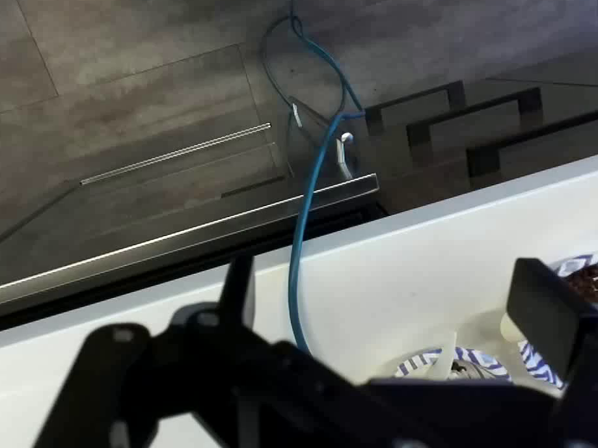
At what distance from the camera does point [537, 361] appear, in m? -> That's 0.458 metres.
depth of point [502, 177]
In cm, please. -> Looks like 52.3 centimetres.
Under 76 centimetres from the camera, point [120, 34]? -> Nope.
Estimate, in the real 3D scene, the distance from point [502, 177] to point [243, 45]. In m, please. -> The distance is about 0.812 metres.
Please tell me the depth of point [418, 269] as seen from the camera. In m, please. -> 0.451 metres from the camera.
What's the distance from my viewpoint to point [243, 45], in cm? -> I'd say 114.7 centimetres.
